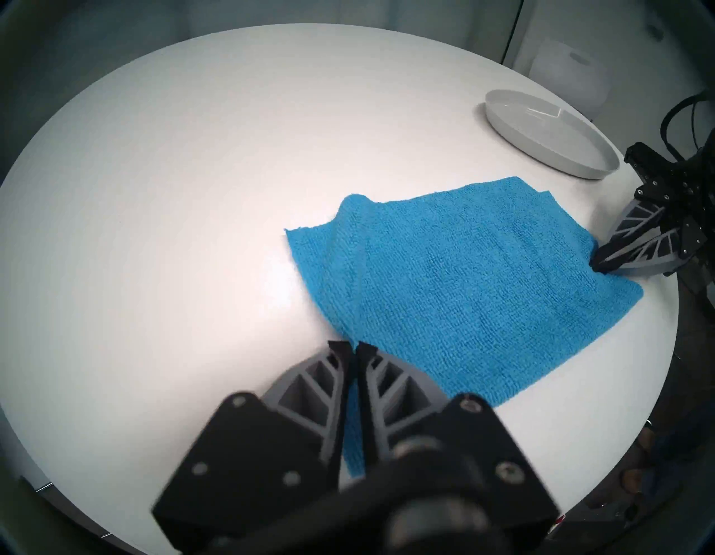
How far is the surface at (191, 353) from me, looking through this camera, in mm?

122 mm.

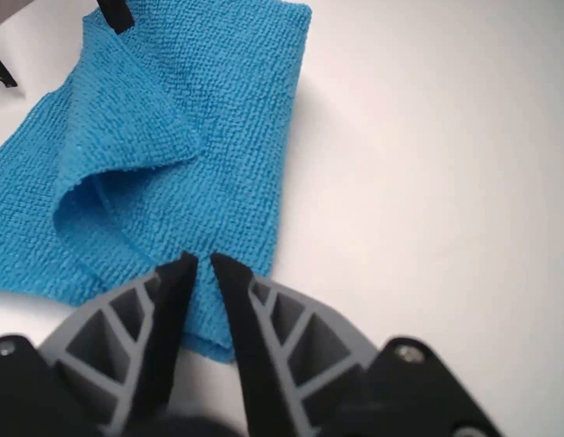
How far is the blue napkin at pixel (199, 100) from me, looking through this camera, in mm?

147 mm.

